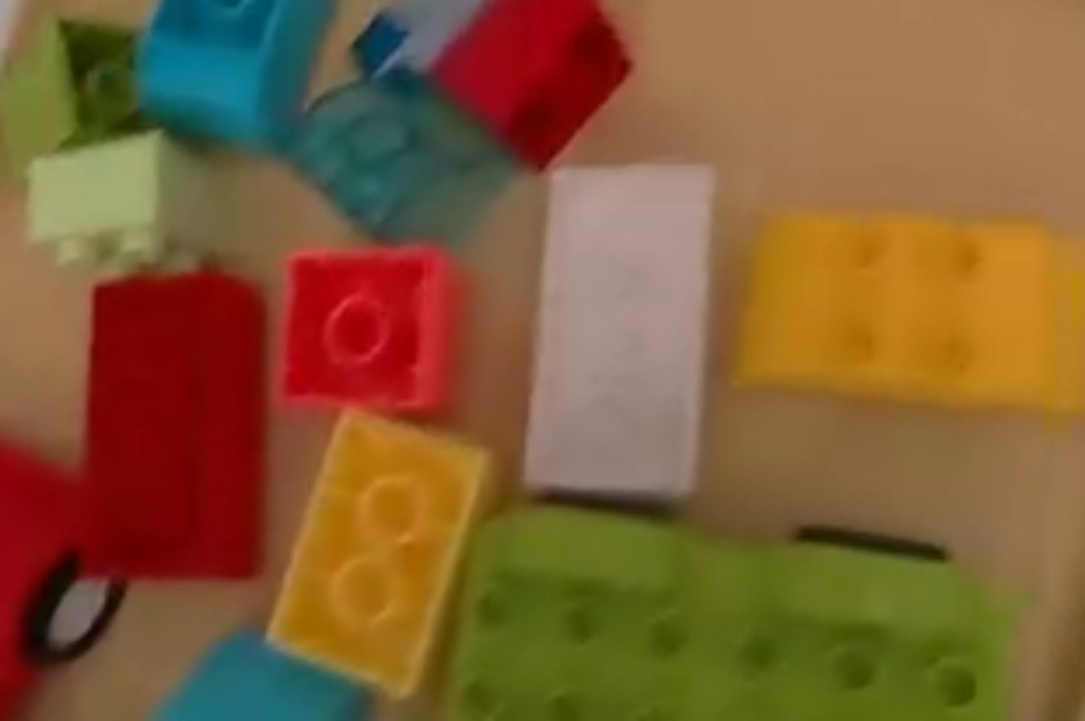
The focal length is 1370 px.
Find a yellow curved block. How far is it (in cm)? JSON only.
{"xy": [897, 309], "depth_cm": 24.3}
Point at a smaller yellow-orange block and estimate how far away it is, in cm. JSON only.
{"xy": [400, 488], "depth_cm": 26.3}
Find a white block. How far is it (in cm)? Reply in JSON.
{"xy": [617, 397], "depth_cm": 26.2}
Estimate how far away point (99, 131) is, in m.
0.305
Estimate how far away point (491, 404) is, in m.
0.283
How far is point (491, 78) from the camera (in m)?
0.271
